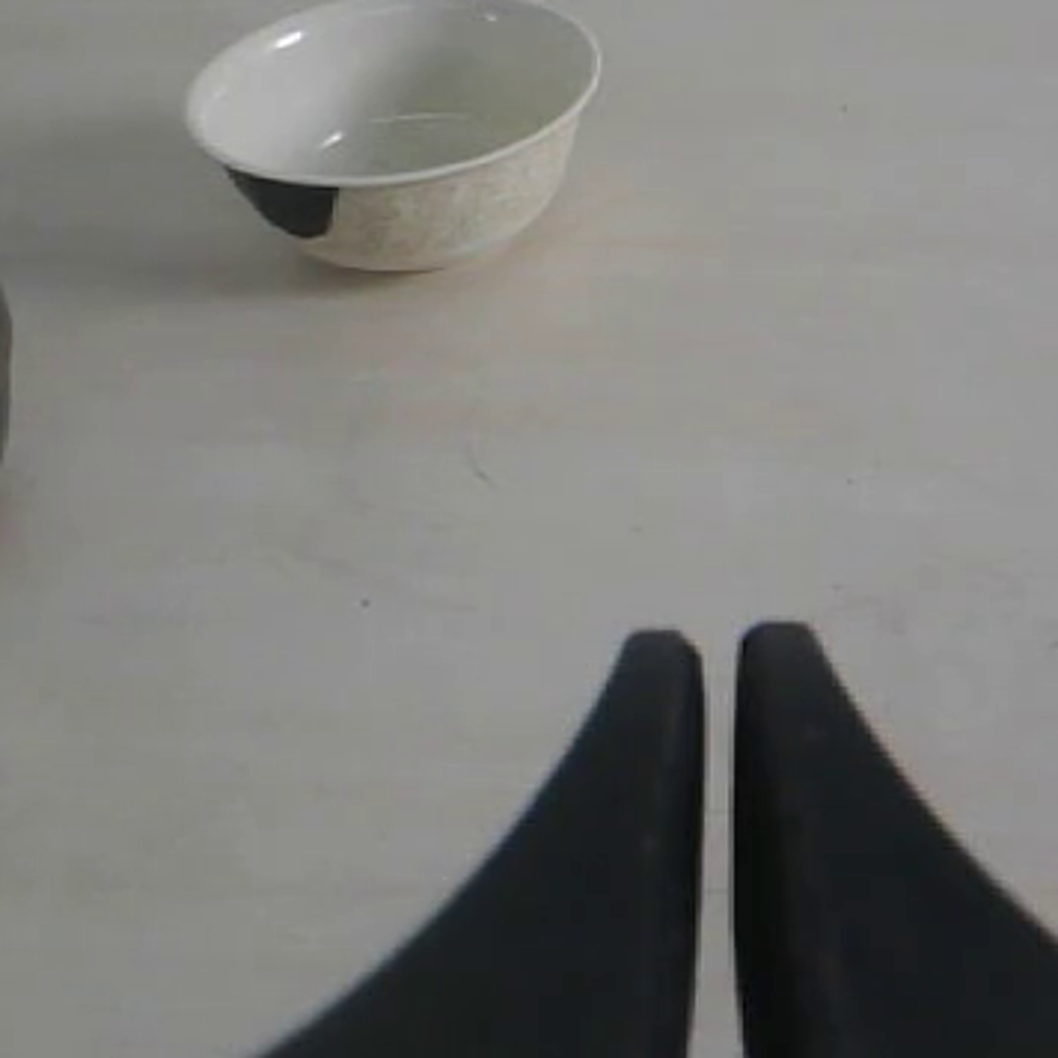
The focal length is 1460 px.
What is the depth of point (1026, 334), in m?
0.43
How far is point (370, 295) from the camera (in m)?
0.46
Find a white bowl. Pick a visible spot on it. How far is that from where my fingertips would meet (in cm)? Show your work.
Where the fingertips would meet: pixel (717, 731), depth: about 12.0 cm
White bowl: pixel (393, 132), depth: about 50.2 cm
Ahead = object depth - fingertip depth = 50.2 - 12.0 = 38.2 cm
Right of the fingertips: about -11.3 cm
Down from the fingertips: about -10.4 cm
Total distance = sqrt(ahead^2 + right^2 + down^2) = sqrt(38.2^2 + (-11.3)^2 + (-10.4)^2) = 41.2 cm
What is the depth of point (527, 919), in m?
0.07
